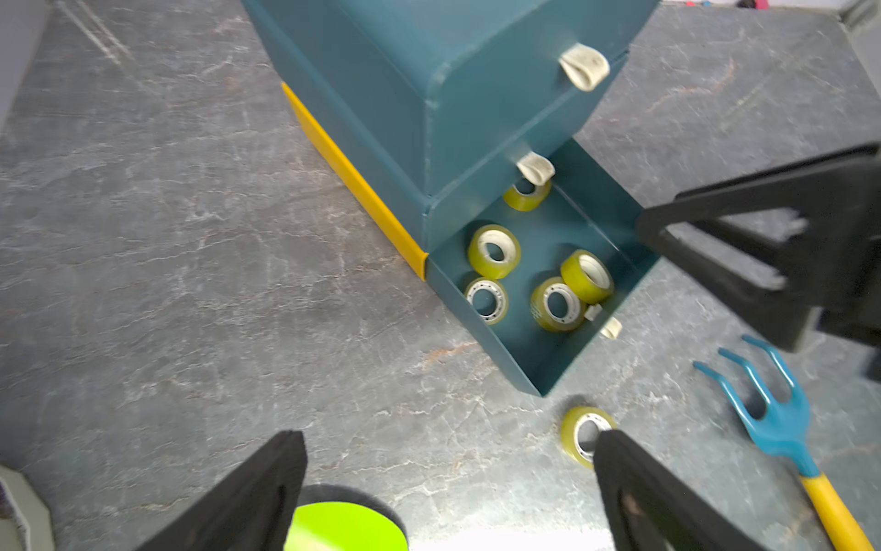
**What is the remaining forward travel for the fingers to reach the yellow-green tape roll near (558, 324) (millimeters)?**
175 mm

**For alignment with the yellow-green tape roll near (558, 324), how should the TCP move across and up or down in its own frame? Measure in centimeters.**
right: 10.6 cm, down: 8.4 cm

